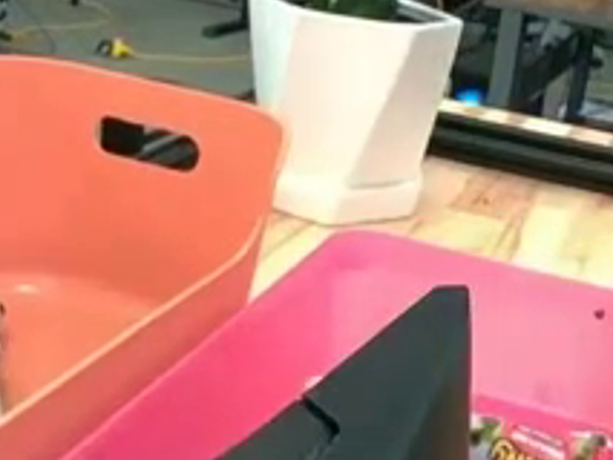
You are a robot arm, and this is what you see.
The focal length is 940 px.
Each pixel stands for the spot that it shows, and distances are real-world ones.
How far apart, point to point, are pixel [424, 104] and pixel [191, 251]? approx. 25.4 centimeters
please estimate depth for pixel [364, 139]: approx. 65.3 centimeters
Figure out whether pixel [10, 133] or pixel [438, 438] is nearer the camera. pixel [438, 438]
